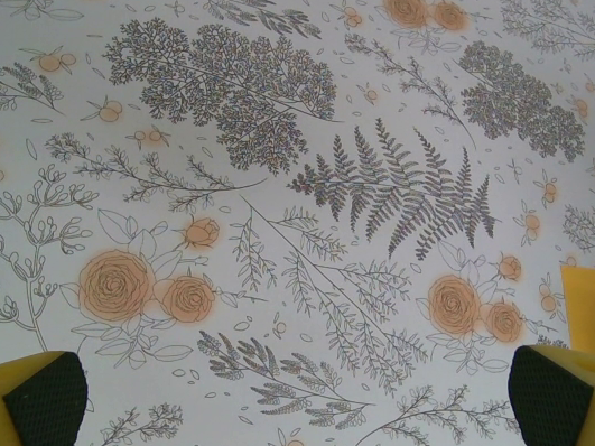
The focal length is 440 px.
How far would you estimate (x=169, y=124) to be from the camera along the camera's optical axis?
0.894 ft

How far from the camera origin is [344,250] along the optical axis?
0.940ft

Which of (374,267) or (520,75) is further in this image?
(520,75)

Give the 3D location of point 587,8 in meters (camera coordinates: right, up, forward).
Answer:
(0.282, 0.209, 0.420)

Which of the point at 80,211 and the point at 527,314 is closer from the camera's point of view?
the point at 80,211

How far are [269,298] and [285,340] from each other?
26 millimetres

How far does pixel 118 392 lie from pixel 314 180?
6.70 inches

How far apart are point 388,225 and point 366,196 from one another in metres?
0.03

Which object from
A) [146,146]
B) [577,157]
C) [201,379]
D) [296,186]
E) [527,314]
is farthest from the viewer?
[577,157]

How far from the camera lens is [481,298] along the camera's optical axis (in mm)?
308

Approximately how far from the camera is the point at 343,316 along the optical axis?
0.904 feet

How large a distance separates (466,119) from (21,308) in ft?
1.07

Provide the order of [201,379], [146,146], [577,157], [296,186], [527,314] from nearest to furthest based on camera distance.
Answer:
[201,379] < [146,146] < [296,186] < [527,314] < [577,157]

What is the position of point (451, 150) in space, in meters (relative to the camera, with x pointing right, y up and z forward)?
(0.116, 0.055, 0.331)

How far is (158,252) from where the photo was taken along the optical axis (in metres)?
0.25

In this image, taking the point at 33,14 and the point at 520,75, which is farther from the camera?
the point at 520,75

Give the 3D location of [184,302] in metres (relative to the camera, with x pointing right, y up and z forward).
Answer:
(-0.065, -0.045, 0.251)

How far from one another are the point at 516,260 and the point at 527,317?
0.04m

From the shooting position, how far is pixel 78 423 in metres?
0.09

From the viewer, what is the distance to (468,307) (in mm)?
303

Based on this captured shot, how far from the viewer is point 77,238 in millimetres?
242

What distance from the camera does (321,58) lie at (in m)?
0.32

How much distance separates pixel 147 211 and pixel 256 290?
8.0cm
